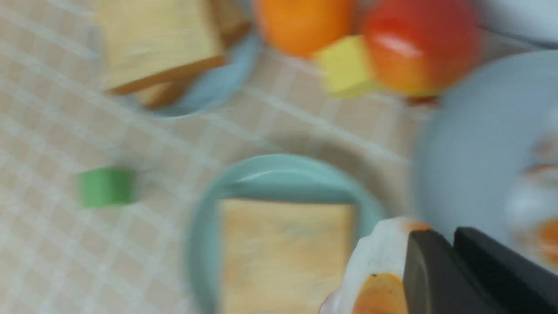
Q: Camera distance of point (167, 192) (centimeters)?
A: Somewhere near 38.6 centimeters.
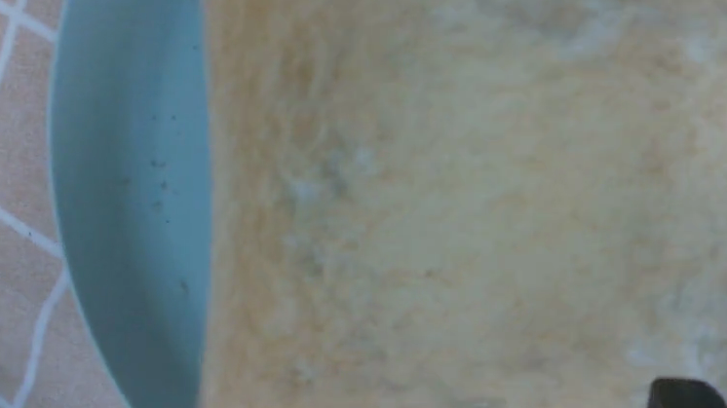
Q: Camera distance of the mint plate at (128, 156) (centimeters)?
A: Somewhere near 23.0 centimeters.
